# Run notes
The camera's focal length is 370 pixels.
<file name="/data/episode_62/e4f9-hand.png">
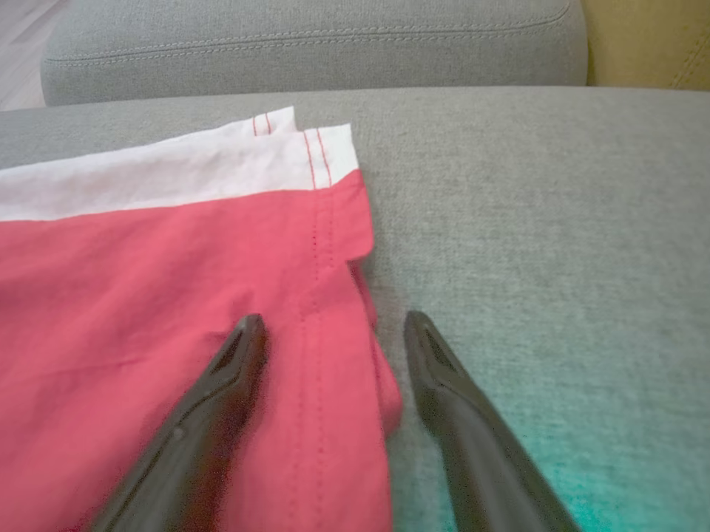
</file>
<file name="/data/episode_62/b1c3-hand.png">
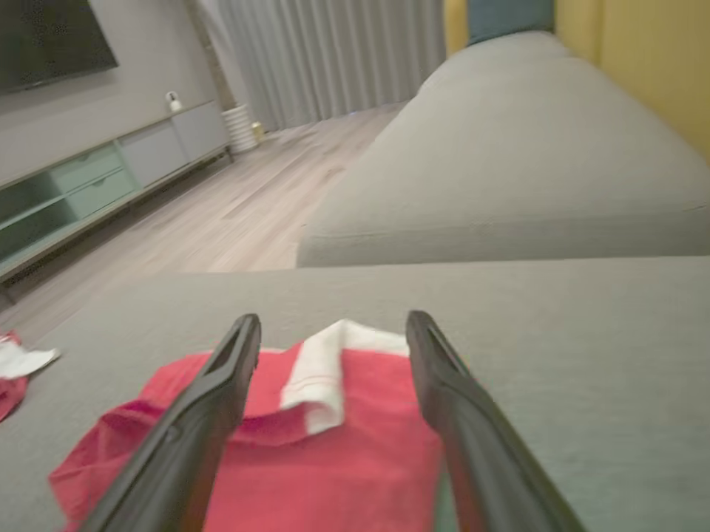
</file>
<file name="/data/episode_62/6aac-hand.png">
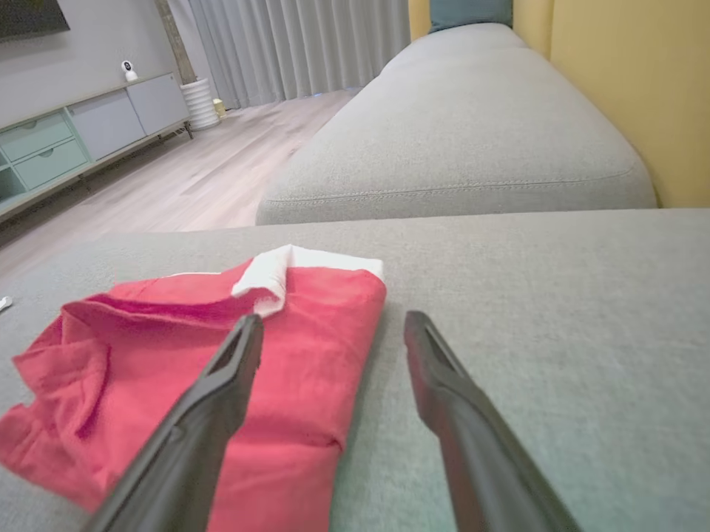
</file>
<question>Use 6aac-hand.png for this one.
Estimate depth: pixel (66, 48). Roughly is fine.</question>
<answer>2285mm</answer>
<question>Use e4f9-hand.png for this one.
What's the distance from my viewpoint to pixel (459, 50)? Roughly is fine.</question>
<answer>309mm</answer>
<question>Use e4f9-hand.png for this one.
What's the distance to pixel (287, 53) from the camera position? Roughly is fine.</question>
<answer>322mm</answer>
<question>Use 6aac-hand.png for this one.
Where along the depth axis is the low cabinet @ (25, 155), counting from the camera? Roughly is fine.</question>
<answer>1749mm</answer>
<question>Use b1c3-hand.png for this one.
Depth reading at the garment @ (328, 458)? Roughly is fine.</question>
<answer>136mm</answer>
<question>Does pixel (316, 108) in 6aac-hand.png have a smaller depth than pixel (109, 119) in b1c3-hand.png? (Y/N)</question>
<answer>N</answer>
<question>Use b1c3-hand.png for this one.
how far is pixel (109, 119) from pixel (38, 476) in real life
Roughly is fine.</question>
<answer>2874mm</answer>
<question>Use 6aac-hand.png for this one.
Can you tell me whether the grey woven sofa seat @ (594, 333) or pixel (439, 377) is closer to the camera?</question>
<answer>Pixel (439, 377)</answer>
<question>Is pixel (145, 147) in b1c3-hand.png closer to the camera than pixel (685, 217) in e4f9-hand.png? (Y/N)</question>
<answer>N</answer>
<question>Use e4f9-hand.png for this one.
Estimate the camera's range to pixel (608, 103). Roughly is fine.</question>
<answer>165mm</answer>
